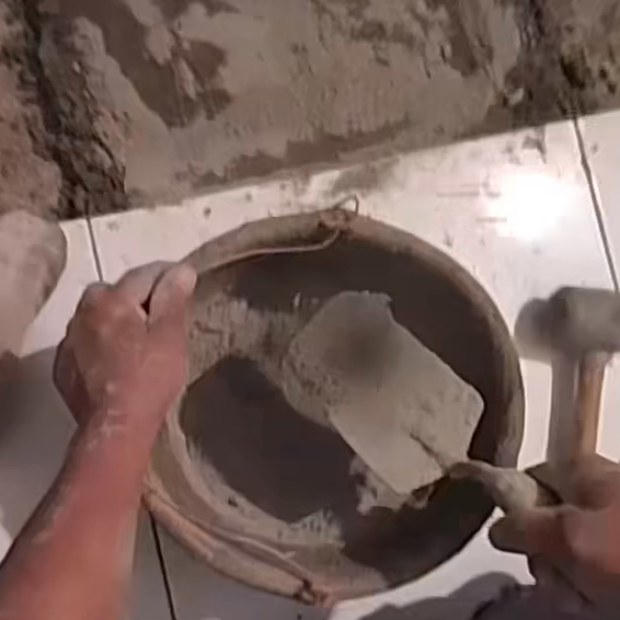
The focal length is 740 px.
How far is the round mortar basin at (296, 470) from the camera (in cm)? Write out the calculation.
Edges: (333, 207), (333, 602)
Actual span ≈ 30.5 cm
Apparent span = 602 − 207 = 395 px
Depth = focal length × actual span / apparent span = 740 × 30.5 / 395 = 57.1 cm
